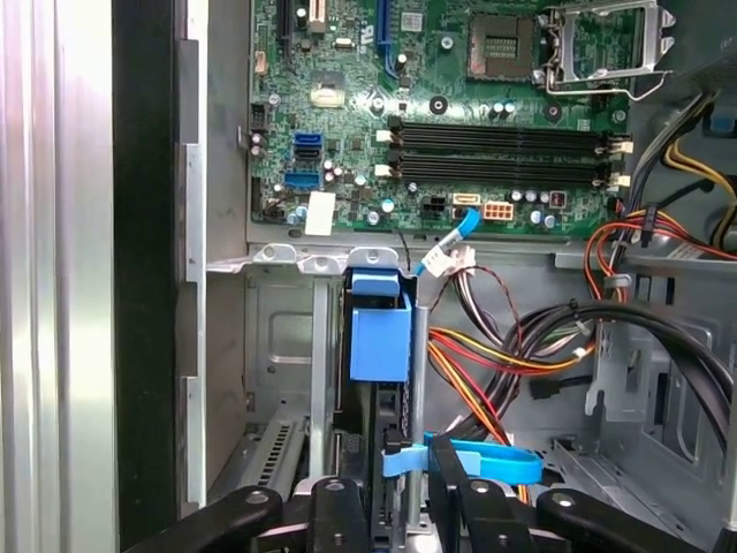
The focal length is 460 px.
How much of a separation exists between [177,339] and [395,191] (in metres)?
0.184

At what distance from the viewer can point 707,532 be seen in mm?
220

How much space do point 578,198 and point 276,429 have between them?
24.9cm

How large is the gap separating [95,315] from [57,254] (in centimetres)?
4.9

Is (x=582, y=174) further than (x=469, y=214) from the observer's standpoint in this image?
Yes

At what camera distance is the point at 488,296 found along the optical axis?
31.4 cm

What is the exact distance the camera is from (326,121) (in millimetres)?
290

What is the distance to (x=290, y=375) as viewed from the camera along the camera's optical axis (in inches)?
12.55

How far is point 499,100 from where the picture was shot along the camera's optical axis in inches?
11.49

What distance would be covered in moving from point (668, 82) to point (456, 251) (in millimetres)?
161

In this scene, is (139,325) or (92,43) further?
(92,43)

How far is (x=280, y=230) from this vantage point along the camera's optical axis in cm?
30.0

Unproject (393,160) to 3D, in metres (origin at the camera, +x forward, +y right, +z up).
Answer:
(0.273, 0.015, 0.073)

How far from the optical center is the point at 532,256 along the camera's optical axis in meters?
0.312

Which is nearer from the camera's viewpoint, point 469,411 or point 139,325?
point 139,325

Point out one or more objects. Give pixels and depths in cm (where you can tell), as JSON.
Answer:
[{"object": "blue flat cable", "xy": [484, 460]}, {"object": "disk", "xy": [386, 345], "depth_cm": 16.2}]

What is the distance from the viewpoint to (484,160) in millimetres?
289

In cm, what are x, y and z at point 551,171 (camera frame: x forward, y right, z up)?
(29.1, 11.7, 7.2)
